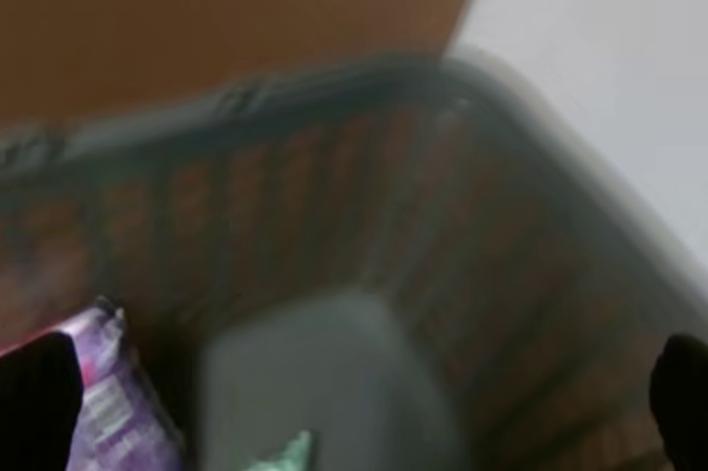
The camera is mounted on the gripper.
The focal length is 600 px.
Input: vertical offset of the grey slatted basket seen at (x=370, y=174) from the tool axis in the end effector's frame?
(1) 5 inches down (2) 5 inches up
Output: 1
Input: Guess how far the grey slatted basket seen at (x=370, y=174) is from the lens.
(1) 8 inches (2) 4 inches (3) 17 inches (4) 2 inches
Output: 3
